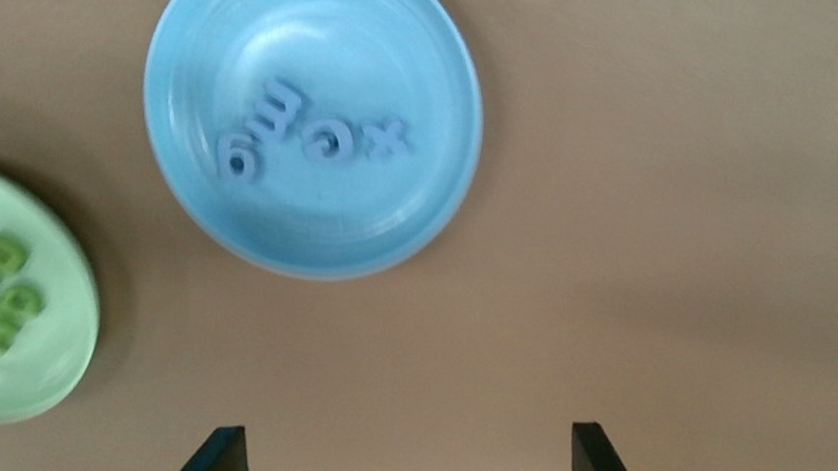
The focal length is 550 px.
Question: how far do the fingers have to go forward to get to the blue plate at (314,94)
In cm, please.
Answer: 19.0 cm

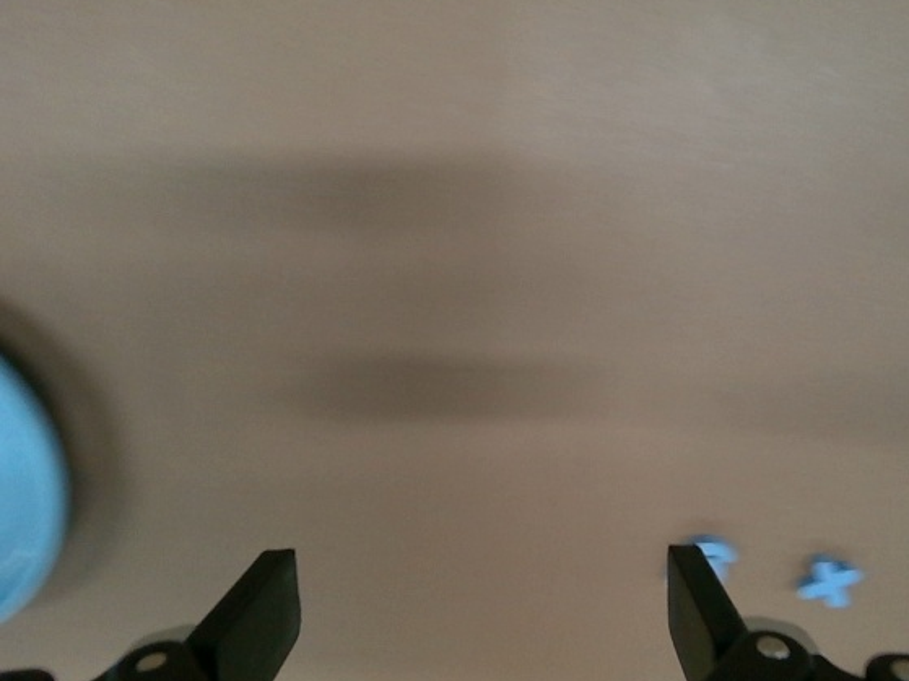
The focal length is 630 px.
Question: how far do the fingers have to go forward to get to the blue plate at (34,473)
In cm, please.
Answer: 14.9 cm

